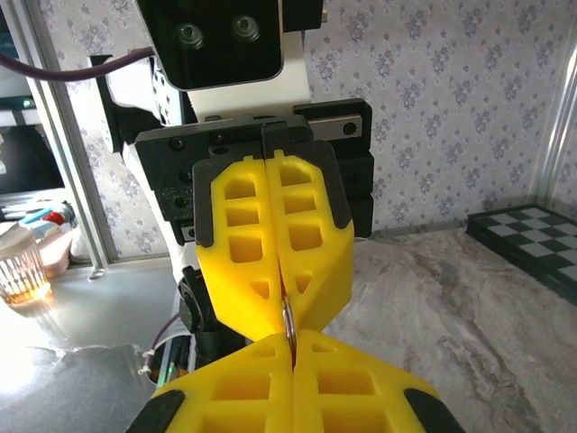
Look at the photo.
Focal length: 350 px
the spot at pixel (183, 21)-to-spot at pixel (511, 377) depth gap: 33 centimeters
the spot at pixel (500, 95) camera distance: 74 centimeters
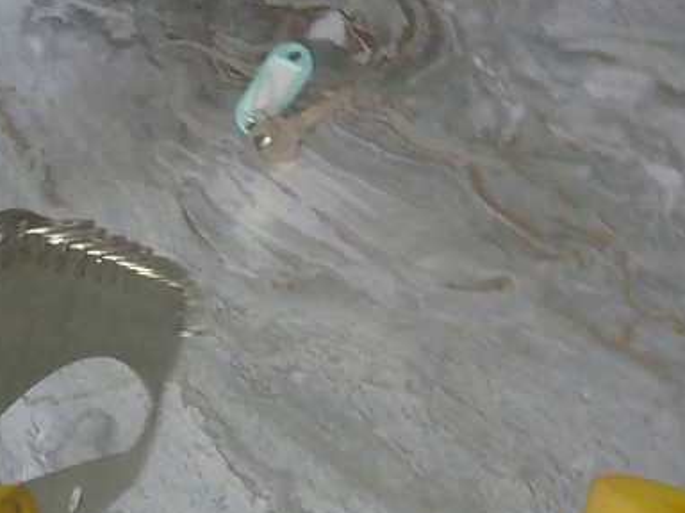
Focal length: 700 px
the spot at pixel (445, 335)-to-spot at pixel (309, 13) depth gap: 8 centimeters
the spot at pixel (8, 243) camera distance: 14 centimeters
